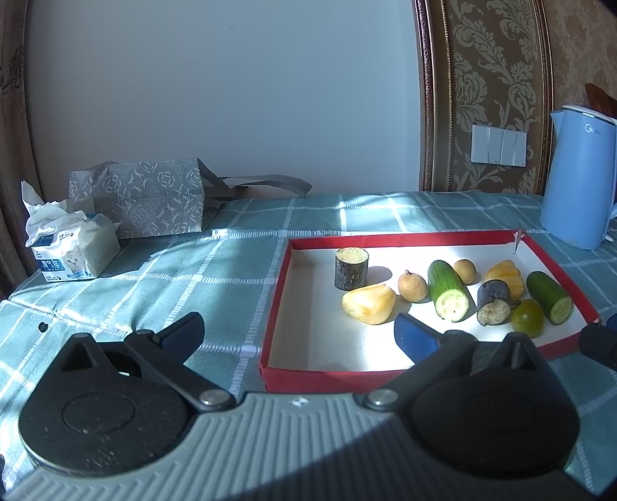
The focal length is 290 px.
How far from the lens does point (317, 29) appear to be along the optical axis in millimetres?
522

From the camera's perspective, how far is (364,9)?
1.588 ft

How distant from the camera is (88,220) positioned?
1.124ft

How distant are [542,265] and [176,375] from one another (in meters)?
0.38

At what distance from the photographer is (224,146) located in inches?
26.46

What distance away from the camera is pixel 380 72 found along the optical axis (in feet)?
1.82

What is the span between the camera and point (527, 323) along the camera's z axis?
18.7 centimetres

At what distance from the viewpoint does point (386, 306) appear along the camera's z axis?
23.6 centimetres

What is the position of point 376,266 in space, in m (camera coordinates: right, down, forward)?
(0.086, 0.025, 0.317)

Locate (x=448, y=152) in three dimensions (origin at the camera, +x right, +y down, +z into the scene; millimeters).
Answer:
(331, -205, 556)

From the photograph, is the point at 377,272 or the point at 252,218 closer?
the point at 377,272

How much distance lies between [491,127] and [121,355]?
73.7cm

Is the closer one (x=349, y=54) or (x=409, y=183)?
(x=349, y=54)

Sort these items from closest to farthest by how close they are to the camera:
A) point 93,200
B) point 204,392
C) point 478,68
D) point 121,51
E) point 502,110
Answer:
1. point 204,392
2. point 93,200
3. point 478,68
4. point 502,110
5. point 121,51

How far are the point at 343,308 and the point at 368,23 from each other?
24.60 inches

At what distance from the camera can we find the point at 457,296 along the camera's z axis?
0.742 feet

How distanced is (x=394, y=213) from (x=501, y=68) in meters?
0.48

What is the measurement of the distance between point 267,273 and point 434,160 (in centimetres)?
45.8

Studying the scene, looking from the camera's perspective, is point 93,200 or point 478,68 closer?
point 93,200

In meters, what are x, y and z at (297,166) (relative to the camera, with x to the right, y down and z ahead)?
(-0.005, -0.189, 0.682)

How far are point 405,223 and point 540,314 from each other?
0.27 meters

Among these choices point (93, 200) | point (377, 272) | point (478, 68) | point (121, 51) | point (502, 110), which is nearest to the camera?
point (377, 272)

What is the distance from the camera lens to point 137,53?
0.56 meters
